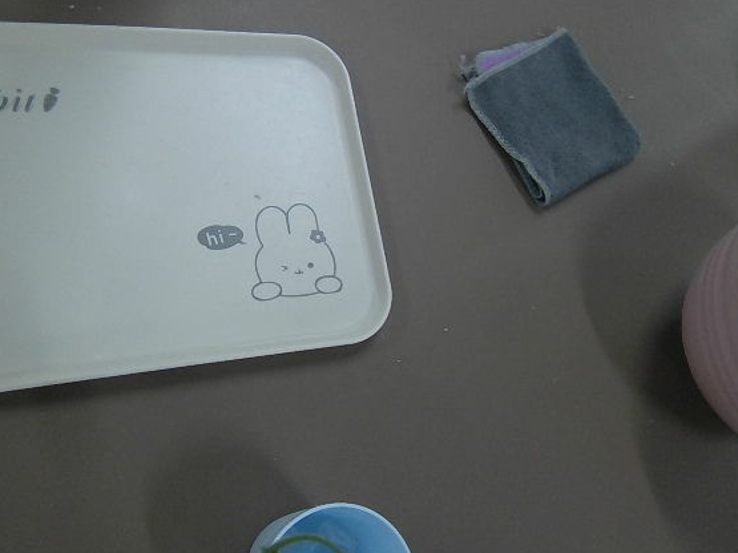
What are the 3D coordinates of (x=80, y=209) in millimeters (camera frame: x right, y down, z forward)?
(-172, -40, 364)

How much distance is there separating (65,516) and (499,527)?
0.26m

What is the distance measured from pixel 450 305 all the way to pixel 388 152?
0.392 ft

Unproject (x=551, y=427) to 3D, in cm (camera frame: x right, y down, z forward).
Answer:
(12.6, 10.5, 43.1)

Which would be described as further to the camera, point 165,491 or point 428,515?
point 428,515

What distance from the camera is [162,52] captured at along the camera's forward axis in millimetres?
411

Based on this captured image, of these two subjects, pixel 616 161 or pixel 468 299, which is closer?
pixel 468 299

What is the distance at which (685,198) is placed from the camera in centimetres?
54.0

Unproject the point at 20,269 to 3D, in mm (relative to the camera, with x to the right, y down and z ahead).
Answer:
(-197, -4, 343)

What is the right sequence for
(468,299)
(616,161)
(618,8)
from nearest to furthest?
(468,299) → (616,161) → (618,8)

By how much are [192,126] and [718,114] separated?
1.578 ft

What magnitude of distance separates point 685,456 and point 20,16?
548 millimetres

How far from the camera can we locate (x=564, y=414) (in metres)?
0.44

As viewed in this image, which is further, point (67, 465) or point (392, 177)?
point (392, 177)

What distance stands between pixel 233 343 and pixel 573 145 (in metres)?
0.31

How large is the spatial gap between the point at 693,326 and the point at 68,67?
0.45 metres

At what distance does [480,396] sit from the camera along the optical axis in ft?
1.38

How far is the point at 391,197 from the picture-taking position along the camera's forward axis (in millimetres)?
441

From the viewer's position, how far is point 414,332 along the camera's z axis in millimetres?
416

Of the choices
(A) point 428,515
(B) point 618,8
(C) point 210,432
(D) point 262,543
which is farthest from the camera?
(B) point 618,8

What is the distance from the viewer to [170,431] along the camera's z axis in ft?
1.14

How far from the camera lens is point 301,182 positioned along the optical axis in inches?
16.48

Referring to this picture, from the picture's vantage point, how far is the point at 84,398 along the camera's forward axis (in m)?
0.34
